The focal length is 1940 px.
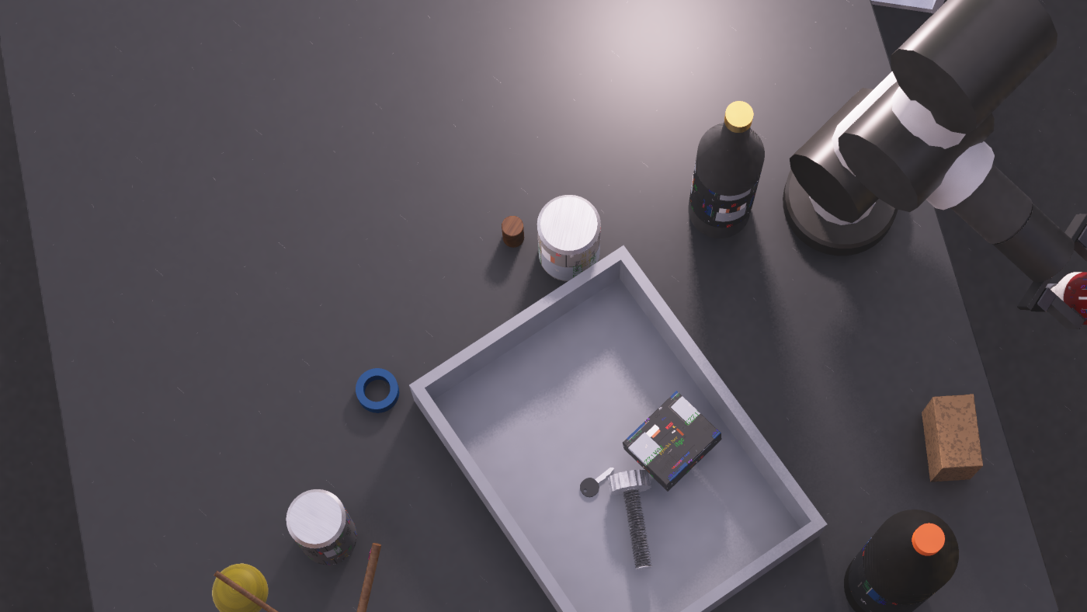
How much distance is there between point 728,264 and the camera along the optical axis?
2.338m

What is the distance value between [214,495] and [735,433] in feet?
2.013

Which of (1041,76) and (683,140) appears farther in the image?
(1041,76)

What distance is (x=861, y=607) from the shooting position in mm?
2175

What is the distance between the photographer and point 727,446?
2.270m

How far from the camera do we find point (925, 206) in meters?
2.356

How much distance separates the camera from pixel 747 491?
2254mm

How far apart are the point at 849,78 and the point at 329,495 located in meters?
0.834

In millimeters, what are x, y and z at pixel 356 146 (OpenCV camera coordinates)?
(-231, -197, 2390)

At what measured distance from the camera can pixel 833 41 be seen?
7.944 feet

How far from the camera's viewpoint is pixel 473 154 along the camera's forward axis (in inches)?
93.88

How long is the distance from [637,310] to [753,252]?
16.0 centimetres

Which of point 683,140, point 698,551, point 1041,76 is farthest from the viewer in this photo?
point 1041,76

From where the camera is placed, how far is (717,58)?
2.417m

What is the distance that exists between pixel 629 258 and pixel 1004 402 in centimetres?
117.9

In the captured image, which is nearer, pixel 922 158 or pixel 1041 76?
pixel 922 158

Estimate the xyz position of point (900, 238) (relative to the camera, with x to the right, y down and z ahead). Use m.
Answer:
(0.432, -0.082, 2.345)
